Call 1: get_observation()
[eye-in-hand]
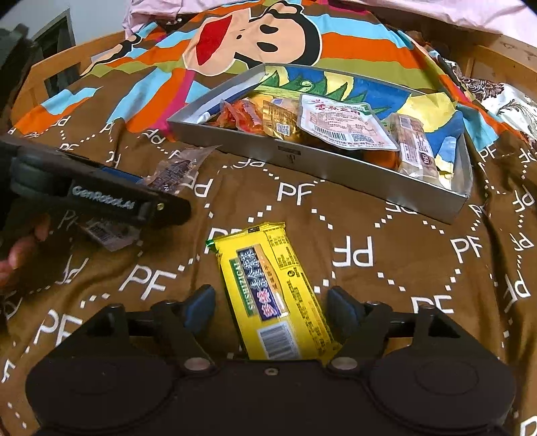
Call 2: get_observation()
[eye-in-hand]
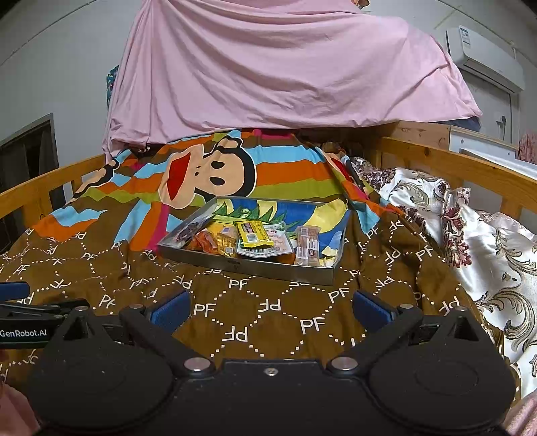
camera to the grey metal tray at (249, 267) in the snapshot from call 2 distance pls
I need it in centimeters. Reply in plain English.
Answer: It's roughly 41.4 cm from the lens.
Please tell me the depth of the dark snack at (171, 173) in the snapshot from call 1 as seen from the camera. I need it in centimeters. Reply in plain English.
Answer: It's 22.1 cm away.
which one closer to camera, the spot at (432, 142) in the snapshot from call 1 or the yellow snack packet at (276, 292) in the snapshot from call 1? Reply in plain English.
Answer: The yellow snack packet at (276, 292) in the snapshot from call 1, by the look of it.
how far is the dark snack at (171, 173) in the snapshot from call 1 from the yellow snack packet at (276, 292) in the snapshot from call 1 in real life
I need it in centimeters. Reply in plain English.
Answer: About 15.3 cm apart.
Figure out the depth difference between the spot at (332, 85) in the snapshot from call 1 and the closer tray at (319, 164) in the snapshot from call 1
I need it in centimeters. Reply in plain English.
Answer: Estimated 14.8 cm.
